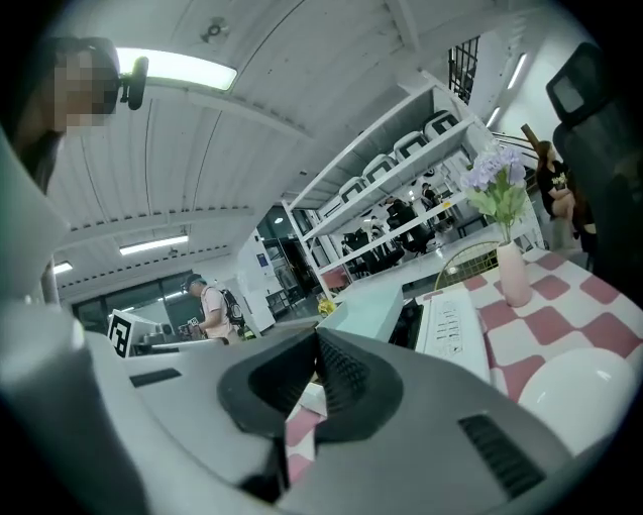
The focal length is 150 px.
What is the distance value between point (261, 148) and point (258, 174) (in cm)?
49.8

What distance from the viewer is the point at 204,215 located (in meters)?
2.237

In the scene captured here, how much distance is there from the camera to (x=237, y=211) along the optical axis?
2.738 meters

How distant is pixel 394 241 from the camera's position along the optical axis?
2.417 metres

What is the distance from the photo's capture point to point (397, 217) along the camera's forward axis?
2.198 metres

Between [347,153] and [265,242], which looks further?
[265,242]

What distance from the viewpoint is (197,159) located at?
1362mm

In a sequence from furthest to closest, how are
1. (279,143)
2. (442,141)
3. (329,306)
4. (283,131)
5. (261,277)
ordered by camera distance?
(261,277) → (279,143) → (283,131) → (442,141) → (329,306)

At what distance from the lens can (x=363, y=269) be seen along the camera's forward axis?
292.6 cm

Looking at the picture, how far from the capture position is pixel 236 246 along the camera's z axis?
4.097 m

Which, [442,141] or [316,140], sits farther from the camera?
[316,140]

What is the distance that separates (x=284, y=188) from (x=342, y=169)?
1.727 metres

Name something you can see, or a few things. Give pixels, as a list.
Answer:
- pan [378,301]

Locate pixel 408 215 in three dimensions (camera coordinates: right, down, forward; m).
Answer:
(1.309, -0.630, 2.088)

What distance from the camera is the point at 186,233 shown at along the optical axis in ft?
8.015

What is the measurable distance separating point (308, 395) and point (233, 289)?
4462 millimetres

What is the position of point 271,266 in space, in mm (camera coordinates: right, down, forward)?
(-1619, 277, 4765)

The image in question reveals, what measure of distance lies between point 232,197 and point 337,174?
1969mm
